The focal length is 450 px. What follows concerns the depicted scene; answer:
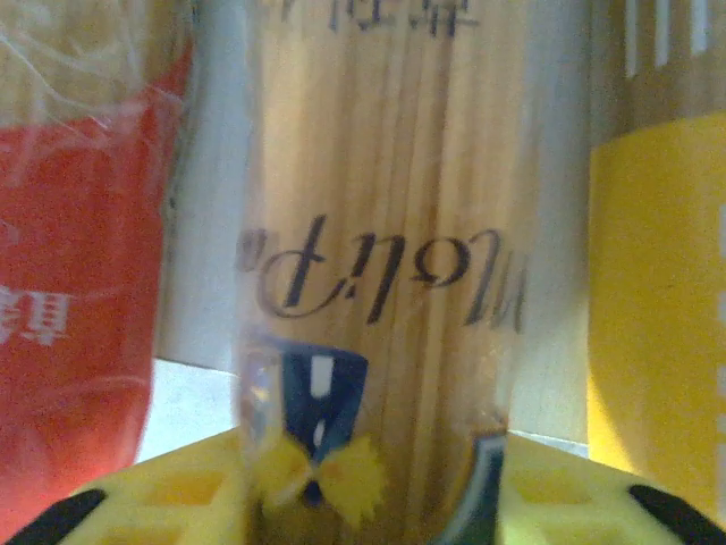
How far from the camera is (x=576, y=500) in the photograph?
6.4cm

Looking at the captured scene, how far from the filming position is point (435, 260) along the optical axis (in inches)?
2.58

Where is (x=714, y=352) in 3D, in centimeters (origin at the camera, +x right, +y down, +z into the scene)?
(6.0, 1.3, 7.4)

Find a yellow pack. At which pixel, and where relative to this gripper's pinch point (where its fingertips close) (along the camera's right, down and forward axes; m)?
(658, 283), offset (0.054, -0.033, -0.012)

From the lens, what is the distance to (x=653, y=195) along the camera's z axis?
8.1 centimetres

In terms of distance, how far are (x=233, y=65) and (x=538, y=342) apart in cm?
10.8

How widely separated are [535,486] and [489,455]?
0.40 inches

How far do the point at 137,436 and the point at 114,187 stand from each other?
2.55 inches

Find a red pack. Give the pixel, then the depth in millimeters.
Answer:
[78,227], 97 millimeters

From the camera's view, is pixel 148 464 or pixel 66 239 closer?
pixel 148 464

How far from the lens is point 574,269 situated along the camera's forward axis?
109 millimetres

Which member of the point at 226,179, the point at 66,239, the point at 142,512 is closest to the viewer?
the point at 142,512

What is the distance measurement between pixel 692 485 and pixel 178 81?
0.135 metres

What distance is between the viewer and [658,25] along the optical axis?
0.080 meters

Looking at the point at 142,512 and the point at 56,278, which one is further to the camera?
the point at 56,278

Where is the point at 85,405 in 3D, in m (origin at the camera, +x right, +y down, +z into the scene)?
(-0.064, 0.031, 0.104)

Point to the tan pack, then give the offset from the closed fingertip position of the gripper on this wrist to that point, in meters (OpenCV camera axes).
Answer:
(380, 204), offset (0.002, -0.045, -0.028)

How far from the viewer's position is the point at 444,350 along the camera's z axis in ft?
0.216

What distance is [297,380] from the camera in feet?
0.209

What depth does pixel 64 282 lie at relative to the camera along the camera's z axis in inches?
3.83
